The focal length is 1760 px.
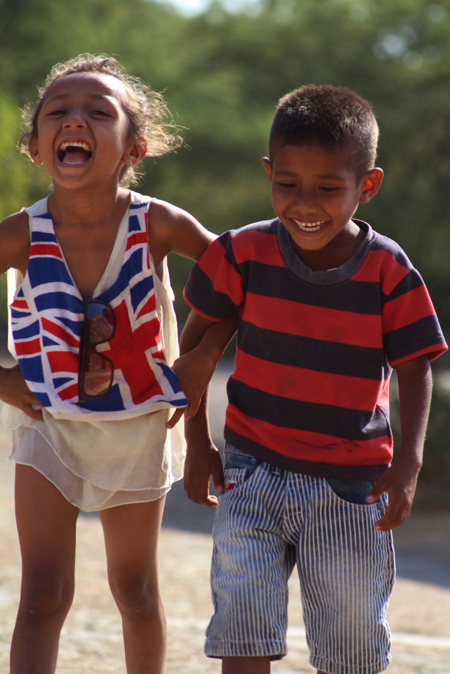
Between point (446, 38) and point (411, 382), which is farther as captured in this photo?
point (446, 38)

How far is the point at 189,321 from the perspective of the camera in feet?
16.0

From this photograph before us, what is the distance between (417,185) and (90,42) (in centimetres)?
1500

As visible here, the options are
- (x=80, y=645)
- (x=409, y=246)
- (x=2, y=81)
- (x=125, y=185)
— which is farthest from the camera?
(x=2, y=81)

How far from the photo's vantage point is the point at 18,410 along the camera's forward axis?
193 inches

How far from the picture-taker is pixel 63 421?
15.6 ft

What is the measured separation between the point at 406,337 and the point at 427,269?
1440 centimetres

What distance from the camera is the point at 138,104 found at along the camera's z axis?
5.04 m

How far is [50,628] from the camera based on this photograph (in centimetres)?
451

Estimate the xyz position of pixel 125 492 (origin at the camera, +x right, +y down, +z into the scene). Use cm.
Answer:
(-27, 42, 477)

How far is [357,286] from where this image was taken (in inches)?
173

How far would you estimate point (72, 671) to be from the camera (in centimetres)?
627

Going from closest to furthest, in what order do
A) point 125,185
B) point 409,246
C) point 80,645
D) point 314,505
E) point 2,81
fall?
point 314,505 < point 125,185 < point 80,645 < point 409,246 < point 2,81

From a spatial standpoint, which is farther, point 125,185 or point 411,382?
point 125,185

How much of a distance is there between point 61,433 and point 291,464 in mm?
694

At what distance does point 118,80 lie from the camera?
16.4 feet

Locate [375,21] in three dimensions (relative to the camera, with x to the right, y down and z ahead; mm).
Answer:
(1849, -3871, 21547)

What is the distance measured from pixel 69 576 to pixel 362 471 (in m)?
0.83

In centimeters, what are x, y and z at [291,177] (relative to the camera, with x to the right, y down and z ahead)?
(17, -40, 438)

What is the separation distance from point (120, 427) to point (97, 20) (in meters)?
31.1

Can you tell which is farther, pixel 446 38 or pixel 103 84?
pixel 446 38

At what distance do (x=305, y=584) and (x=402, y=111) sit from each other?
13240 millimetres

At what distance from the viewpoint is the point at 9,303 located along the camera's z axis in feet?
16.7
